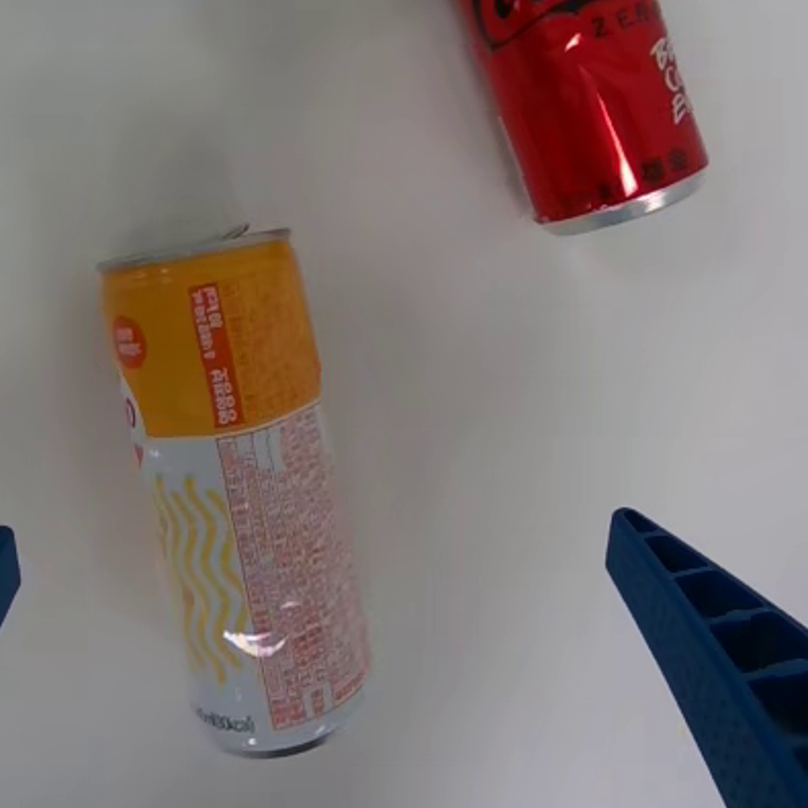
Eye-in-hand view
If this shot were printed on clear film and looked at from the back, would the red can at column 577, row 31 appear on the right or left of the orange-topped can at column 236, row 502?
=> left
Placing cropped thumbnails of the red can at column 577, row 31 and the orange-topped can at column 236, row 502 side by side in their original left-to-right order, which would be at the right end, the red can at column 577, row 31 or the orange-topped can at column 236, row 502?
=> the red can
